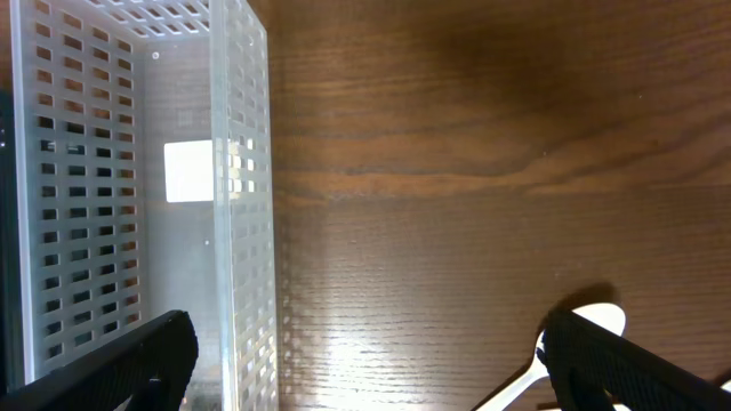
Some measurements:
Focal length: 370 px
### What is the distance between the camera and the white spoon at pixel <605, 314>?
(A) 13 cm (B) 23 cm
B

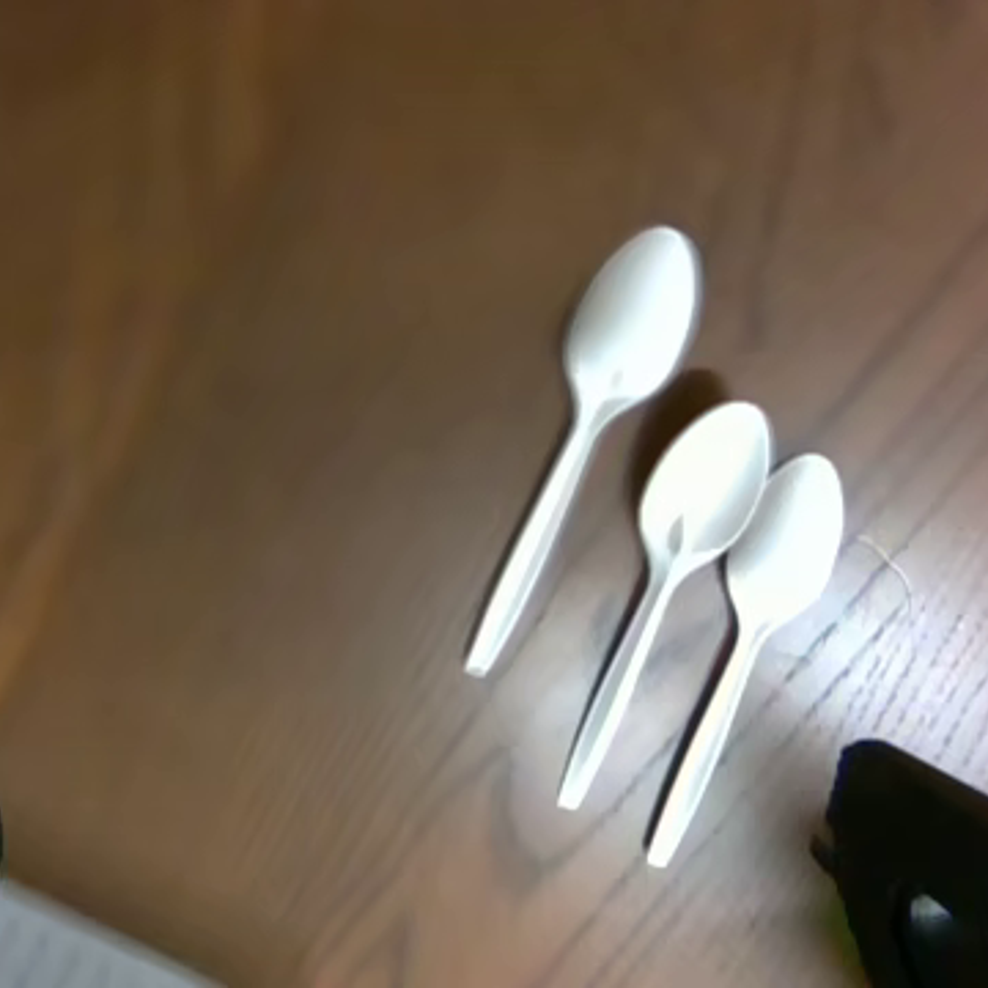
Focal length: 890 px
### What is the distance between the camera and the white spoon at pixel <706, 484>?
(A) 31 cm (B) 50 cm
A

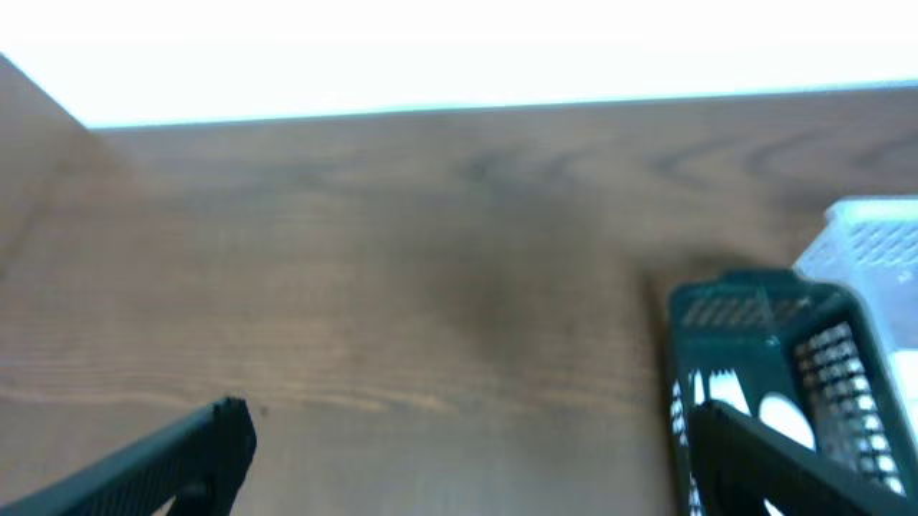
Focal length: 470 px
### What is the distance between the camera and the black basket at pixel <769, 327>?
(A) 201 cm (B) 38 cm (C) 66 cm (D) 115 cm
B

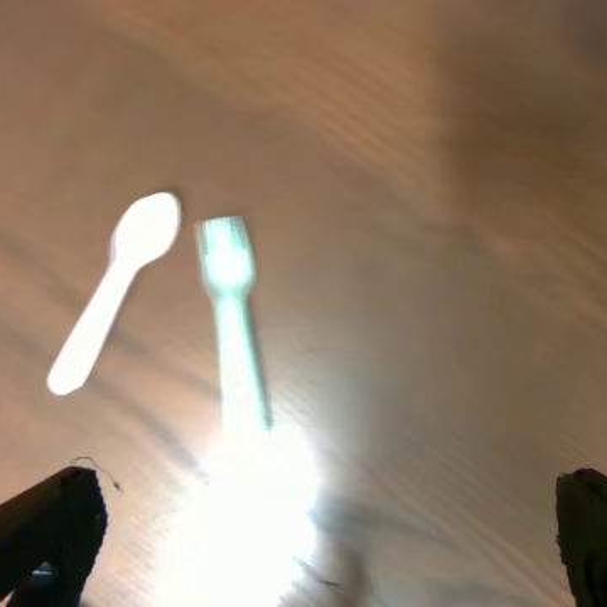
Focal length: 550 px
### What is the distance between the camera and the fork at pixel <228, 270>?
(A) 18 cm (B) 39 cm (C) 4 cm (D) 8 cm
B

